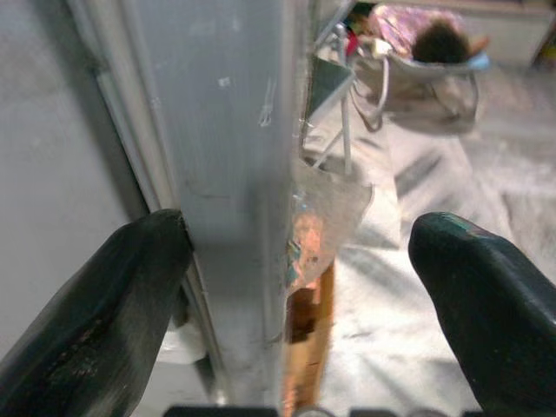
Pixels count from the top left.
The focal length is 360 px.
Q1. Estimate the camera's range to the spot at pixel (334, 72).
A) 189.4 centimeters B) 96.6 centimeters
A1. B) 96.6 centimeters

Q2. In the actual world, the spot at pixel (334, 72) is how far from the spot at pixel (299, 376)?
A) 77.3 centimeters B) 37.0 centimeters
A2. A) 77.3 centimeters

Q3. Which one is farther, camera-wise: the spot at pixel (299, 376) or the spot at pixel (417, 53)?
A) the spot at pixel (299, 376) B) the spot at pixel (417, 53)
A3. B) the spot at pixel (417, 53)

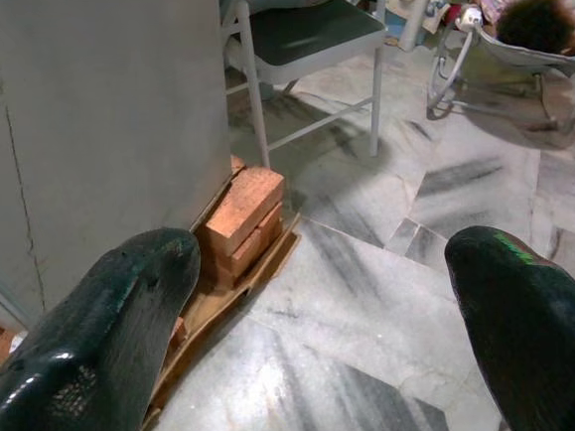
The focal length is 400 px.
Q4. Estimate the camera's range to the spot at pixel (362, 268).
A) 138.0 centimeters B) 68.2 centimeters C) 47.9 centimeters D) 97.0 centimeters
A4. D) 97.0 centimeters

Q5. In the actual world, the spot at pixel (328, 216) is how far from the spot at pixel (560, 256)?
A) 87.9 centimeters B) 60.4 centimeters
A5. B) 60.4 centimeters

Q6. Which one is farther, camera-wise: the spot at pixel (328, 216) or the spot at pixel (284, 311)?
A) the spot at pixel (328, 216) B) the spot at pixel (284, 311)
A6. A) the spot at pixel (328, 216)

